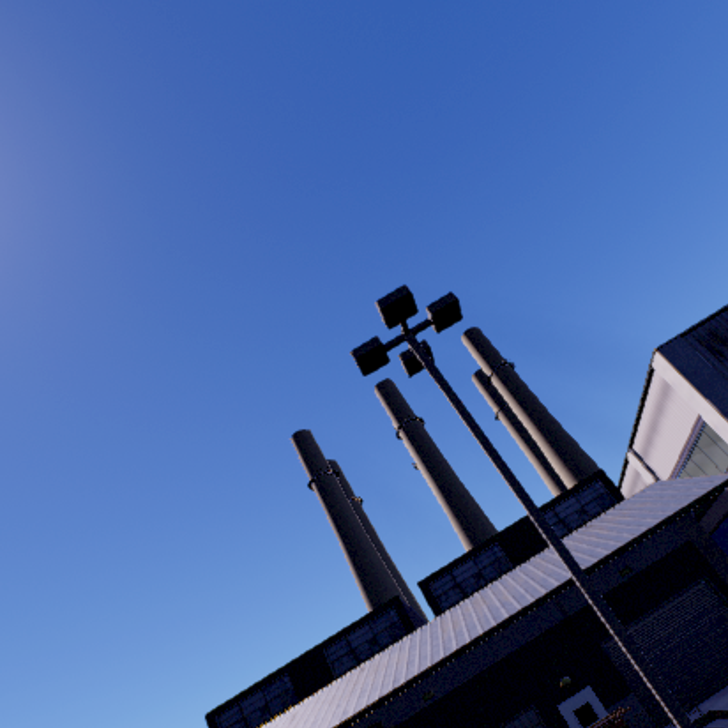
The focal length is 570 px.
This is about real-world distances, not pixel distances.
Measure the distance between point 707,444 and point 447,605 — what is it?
1393 cm

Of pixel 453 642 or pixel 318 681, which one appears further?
pixel 318 681

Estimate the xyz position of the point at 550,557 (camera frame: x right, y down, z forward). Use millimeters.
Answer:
(7419, 7726, 20818)

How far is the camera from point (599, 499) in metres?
26.2

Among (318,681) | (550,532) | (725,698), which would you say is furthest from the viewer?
(318,681)

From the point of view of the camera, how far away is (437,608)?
1007 inches

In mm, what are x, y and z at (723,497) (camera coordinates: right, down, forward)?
(13234, 4933, 18936)

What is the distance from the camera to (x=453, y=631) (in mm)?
18672

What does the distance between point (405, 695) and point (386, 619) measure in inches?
199

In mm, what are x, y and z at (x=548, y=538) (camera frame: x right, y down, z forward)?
(3029, 2868, 8622)

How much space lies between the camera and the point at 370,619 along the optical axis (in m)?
26.3

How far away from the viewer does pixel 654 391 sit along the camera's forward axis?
2009 cm

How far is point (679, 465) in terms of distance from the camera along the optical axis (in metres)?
21.0

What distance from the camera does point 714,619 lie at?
1951 cm

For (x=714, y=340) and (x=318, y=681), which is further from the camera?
(x=318, y=681)

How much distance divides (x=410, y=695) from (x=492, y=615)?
21.6 feet

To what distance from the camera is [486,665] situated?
20925 millimetres

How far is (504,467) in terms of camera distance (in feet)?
31.3

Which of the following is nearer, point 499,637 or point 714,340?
point 714,340

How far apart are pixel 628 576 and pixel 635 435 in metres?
6.13

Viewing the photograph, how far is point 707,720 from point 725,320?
13092 millimetres

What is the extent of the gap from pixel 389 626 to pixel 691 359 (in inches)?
710

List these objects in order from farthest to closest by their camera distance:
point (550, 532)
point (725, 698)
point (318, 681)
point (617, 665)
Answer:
point (318, 681), point (617, 665), point (725, 698), point (550, 532)
